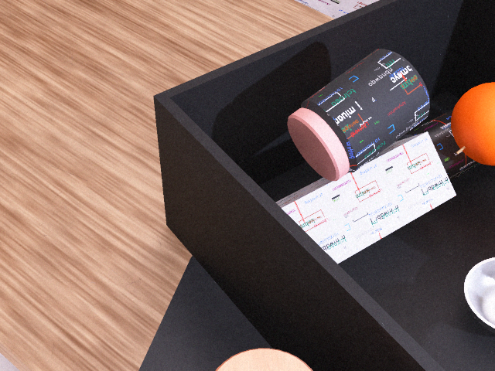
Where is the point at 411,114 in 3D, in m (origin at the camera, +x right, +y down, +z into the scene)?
(0.145, -0.063, 0.737)

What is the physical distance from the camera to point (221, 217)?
71.9cm

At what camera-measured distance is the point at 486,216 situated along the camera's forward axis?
85.9cm

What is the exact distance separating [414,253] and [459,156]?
112mm

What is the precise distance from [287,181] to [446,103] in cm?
23.4

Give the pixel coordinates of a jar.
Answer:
(359,114)

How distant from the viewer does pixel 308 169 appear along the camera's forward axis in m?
0.91

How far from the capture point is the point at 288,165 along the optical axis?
902 millimetres

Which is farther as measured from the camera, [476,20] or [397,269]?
[476,20]

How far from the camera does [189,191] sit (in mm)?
759

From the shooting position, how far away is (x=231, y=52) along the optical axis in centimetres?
106.5

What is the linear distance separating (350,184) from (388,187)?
41 millimetres

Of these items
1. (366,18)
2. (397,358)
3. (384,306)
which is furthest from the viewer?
(366,18)

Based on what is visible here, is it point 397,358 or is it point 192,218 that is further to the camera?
point 192,218

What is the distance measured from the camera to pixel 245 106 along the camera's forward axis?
2.624 feet

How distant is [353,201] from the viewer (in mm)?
761

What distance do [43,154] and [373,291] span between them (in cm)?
39.8

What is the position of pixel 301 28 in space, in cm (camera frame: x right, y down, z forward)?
(7.1, -20.7, 110.1)
